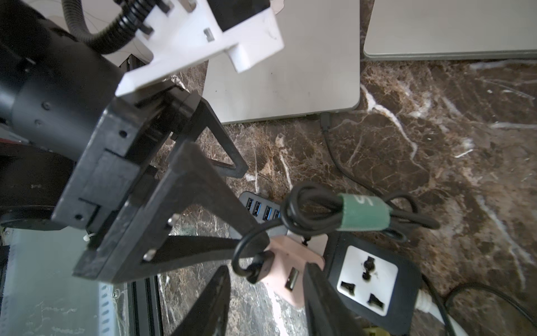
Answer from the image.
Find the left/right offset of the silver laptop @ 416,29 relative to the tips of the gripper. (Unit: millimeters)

138 right

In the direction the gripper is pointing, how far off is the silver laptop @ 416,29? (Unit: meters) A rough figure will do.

0.15

